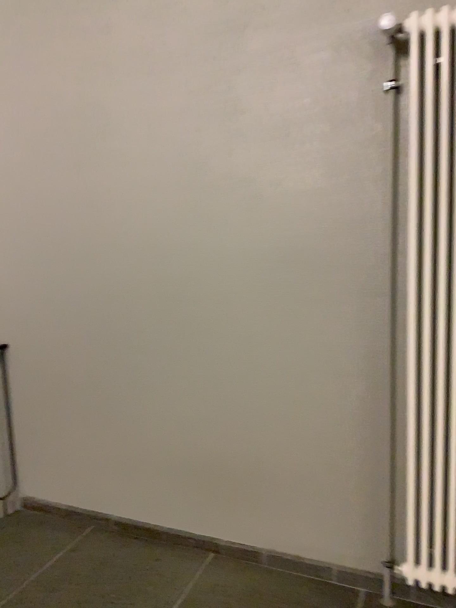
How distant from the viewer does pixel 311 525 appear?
83.7 inches

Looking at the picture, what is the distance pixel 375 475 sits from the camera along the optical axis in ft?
6.50

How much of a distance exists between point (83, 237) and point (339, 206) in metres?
1.23

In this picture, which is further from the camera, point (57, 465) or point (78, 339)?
point (57, 465)

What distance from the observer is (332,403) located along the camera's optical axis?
202 cm

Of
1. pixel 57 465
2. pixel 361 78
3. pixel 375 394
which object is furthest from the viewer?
pixel 57 465

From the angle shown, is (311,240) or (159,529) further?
(159,529)

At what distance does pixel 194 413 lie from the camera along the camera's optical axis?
7.52 feet

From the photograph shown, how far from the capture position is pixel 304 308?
6.62ft

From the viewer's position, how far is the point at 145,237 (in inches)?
89.6

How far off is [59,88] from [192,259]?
1.04 m

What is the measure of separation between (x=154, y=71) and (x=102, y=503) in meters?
2.09

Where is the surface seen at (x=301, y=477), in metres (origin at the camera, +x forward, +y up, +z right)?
(2.12, -0.76, 0.31)

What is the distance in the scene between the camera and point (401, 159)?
5.61ft

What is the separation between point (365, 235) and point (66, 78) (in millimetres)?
1551

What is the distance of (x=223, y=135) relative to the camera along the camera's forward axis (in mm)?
2059

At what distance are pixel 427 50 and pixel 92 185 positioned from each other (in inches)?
58.7

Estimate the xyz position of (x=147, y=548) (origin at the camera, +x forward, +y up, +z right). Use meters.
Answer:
(2.35, -1.17, -0.37)

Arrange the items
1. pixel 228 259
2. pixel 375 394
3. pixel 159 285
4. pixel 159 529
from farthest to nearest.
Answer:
pixel 159 529 > pixel 159 285 > pixel 228 259 > pixel 375 394

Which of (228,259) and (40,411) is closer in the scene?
(228,259)

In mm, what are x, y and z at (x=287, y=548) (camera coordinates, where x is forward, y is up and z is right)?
(2186, -1089, 262)

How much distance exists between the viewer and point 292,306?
2.04 meters

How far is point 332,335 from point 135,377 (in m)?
0.98
